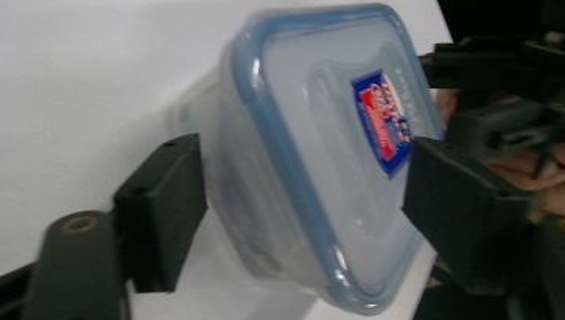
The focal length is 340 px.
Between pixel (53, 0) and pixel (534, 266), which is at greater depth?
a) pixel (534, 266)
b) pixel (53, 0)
b)
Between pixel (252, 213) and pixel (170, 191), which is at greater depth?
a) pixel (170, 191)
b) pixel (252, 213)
b)
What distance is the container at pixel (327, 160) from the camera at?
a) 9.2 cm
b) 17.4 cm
a)
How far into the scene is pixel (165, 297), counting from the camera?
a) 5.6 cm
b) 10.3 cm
b)
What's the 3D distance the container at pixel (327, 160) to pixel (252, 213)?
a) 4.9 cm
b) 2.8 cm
b)
